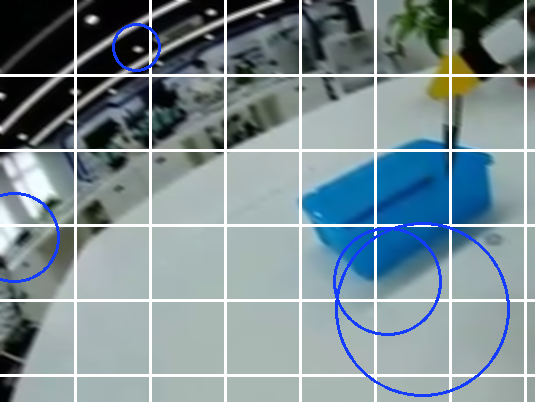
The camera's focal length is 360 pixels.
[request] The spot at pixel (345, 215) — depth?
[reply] about 38.2 centimetres
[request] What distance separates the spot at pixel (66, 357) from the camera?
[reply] about 46.2 centimetres
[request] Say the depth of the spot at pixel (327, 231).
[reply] about 30.8 centimetres
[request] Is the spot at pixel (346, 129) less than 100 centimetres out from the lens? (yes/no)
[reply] yes
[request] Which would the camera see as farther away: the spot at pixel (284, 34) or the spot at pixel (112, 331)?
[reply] the spot at pixel (284, 34)
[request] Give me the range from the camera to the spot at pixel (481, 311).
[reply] about 20.4 centimetres
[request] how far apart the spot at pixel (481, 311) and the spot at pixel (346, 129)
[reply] about 59.4 centimetres
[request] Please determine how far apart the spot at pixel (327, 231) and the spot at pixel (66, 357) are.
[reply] about 45.7 centimetres
